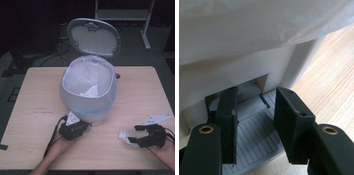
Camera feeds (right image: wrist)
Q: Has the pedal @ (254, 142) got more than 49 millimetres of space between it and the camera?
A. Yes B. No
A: A. Yes
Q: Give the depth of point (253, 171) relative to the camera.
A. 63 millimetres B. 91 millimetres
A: B. 91 millimetres
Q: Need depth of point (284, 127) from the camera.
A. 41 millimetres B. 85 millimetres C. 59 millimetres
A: B. 85 millimetres
